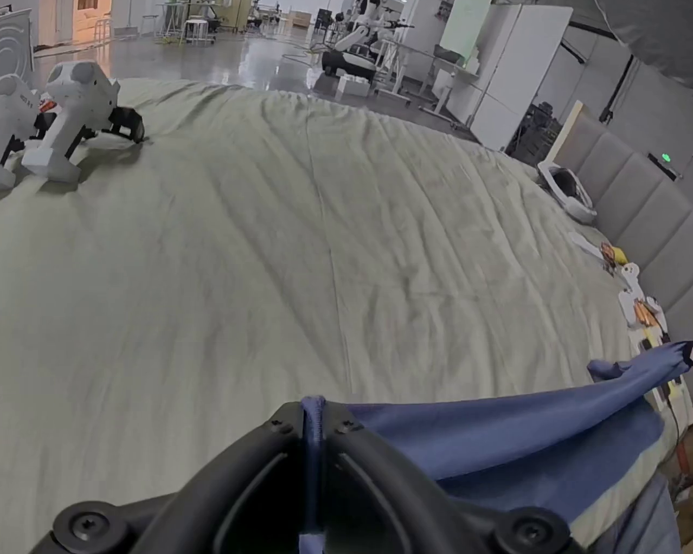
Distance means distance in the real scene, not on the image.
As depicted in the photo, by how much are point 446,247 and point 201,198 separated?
14.39 inches

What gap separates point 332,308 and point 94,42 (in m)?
6.730

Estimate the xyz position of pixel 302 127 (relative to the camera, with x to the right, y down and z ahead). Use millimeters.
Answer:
(-93, -335, 632)

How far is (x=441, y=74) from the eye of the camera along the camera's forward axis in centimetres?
391.7

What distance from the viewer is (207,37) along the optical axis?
3.754 m

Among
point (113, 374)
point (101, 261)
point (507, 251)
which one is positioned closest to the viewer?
point (113, 374)

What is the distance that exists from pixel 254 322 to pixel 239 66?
3976mm

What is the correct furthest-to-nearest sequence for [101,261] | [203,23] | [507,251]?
[203,23], [507,251], [101,261]

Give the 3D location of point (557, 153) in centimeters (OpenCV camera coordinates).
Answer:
(93.8, -53.1, 108.7)

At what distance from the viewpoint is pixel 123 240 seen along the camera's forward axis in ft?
0.897

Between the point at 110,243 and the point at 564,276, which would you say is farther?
the point at 564,276

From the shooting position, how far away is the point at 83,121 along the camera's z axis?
30.9cm

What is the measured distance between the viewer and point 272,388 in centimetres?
22.9

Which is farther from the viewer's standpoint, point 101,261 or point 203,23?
point 203,23

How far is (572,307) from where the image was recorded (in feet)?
1.624

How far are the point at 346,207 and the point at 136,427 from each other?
1.260 ft

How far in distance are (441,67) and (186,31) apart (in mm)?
4081

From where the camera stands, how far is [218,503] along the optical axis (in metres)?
0.051

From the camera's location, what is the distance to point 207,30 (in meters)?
3.682

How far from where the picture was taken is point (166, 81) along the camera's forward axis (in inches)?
27.16

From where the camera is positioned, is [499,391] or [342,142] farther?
[342,142]

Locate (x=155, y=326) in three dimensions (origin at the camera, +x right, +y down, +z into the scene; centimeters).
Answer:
(-16.1, 4.3, 22.6)

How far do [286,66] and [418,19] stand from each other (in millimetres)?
2637
